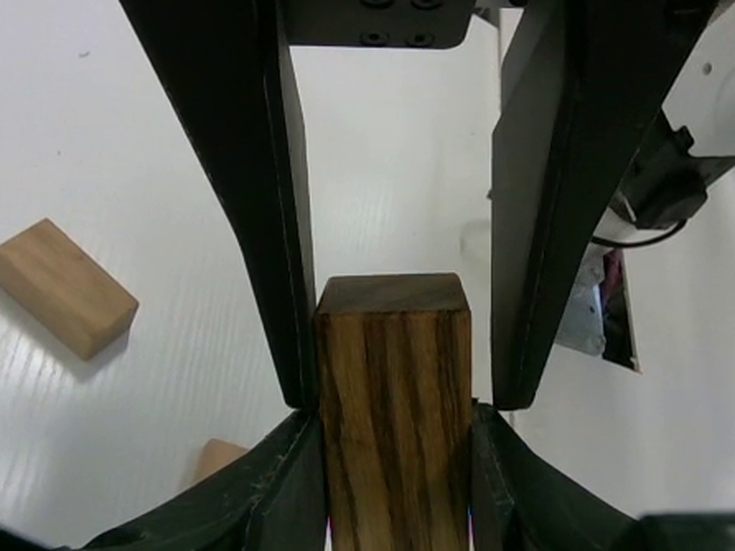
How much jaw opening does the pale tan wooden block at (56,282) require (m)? 0.04 meters
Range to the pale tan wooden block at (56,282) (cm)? 30 centimeters
